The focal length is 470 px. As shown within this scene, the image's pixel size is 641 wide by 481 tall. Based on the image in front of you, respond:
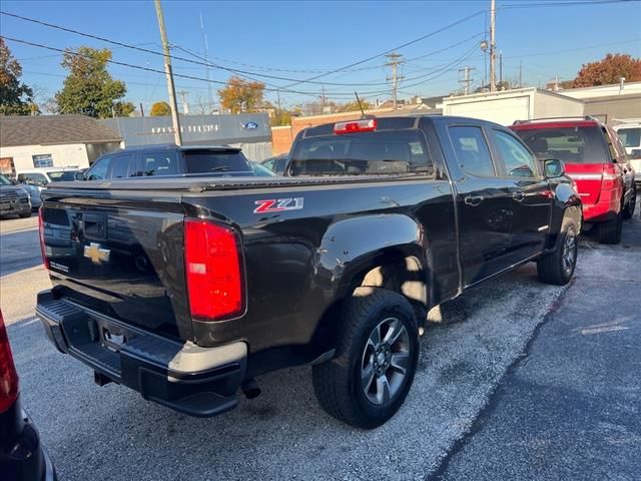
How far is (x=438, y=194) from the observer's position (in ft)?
11.3

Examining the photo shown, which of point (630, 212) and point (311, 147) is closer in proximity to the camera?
point (311, 147)

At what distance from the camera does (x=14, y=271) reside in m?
7.88

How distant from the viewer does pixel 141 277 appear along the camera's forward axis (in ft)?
7.79

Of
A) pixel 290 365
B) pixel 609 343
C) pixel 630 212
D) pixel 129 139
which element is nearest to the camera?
pixel 290 365

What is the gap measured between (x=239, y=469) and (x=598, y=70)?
80.9 m

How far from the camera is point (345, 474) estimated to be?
8.29 feet

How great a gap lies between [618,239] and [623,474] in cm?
635

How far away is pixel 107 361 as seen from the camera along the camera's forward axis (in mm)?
2529

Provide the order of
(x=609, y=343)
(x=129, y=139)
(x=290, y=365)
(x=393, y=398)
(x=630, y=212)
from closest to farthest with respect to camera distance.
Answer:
(x=290, y=365), (x=393, y=398), (x=609, y=343), (x=630, y=212), (x=129, y=139)

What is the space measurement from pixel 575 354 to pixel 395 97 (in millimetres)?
51652

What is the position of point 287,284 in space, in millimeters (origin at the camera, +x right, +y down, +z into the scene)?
(-161, 215, 2322)

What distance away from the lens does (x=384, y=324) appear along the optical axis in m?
2.98

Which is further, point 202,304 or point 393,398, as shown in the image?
point 393,398

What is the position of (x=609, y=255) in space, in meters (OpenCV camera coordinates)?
(4.35, 0.22, 7.07)

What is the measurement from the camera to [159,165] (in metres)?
8.43

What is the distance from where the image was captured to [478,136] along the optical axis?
4.25 meters

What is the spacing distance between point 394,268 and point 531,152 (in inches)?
109

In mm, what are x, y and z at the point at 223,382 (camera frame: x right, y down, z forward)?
(-441, 646, 2143)

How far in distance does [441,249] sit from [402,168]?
2.48ft

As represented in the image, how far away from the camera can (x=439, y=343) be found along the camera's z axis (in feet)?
13.5

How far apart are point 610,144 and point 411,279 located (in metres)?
5.71
